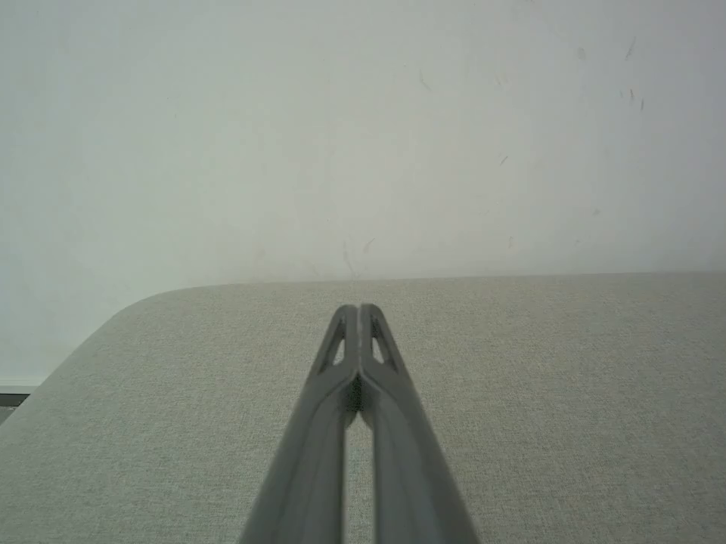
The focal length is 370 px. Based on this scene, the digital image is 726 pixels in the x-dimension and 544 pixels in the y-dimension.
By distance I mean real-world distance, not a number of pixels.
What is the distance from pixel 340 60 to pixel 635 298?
0.456 metres

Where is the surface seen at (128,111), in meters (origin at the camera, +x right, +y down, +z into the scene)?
(-0.336, -0.230, 0.522)

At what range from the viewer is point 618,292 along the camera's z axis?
1.340 ft

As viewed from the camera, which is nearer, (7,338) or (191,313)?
(191,313)

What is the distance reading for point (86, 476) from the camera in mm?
255

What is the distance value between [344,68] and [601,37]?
32.9 cm

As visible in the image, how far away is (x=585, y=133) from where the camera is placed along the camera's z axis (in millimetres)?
505

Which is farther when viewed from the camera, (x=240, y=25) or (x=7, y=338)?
(x=7, y=338)

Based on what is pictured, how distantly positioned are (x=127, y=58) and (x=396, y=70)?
36.2cm

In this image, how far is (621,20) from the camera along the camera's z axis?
0.431 meters

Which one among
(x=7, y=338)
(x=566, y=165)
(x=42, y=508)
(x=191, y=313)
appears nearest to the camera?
(x=42, y=508)

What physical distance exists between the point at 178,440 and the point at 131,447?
0.036 metres

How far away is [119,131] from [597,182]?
0.714m

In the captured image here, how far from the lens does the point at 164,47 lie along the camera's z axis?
478mm

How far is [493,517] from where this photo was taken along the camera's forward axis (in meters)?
0.207

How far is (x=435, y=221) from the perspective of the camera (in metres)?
0.590

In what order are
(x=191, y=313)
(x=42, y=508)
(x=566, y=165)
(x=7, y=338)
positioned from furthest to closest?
(x=7, y=338)
(x=566, y=165)
(x=191, y=313)
(x=42, y=508)

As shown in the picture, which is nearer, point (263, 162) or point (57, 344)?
point (263, 162)

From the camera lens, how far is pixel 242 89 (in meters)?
0.500

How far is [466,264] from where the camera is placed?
0.628 m

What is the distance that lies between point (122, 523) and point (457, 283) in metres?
0.381

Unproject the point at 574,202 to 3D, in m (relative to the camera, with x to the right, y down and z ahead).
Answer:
(0.326, -0.106, 0.560)

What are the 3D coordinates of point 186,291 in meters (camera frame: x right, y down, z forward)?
(-0.244, 0.027, 0.514)
